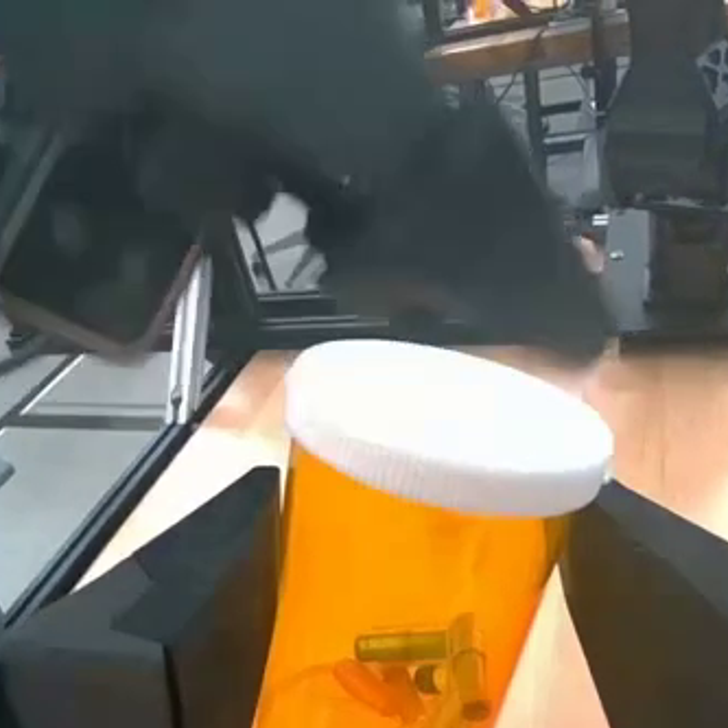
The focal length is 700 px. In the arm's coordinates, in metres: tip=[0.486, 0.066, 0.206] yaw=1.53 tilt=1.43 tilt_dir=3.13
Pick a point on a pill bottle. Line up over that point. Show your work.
Pill bottle: pixel (425, 573)
Where the gripper would land: (423, 509)
Error right in the image ≈ 0.000 m
Error up in the image ≈ -0.022 m
Image right, in the arm's axes = (cos(yaw), sin(yaw)) = (cos(1.53), sin(1.53)) = (0.041, 0.999)
Image up, in the arm's axes = (-sin(yaw), cos(yaw)) = (-0.999, 0.041)
Move = error right × image right + error up × image up = 0.000 × (0.041, 0.999) + (-0.022) × (-0.999, 0.041) = (0.022, -0.001) m
Goal = tip + move = (0.486, 0.066) + (0.022, -0.001) = (0.508, 0.065) m
Length of the move = √(0.022² + (-0.001)²) = 0.022 m
Lined up already (within 0.02 m)? 0.022 ≥ 0.02, so no
